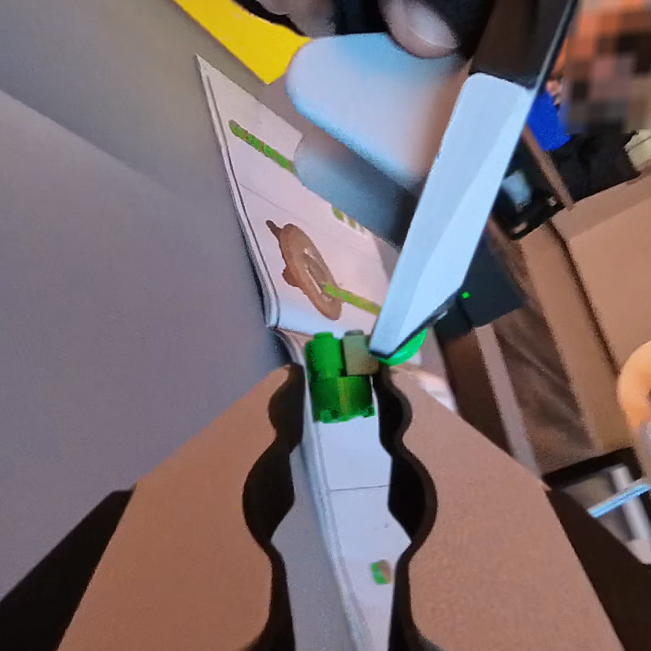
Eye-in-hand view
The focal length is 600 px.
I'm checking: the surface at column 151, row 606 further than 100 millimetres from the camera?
no

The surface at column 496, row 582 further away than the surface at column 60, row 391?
no

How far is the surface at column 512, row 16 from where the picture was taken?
142 millimetres

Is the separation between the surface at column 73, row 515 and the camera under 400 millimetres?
yes

